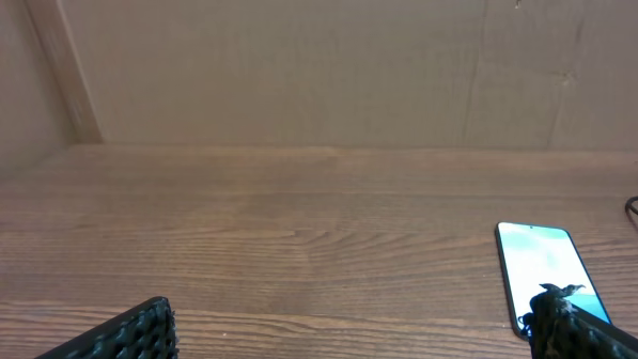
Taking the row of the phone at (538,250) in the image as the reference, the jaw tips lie below it.
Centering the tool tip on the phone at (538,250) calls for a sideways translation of 20.2 cm to the right.
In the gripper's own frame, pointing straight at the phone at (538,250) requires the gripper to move down.
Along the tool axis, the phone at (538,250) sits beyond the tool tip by 22.5 cm.
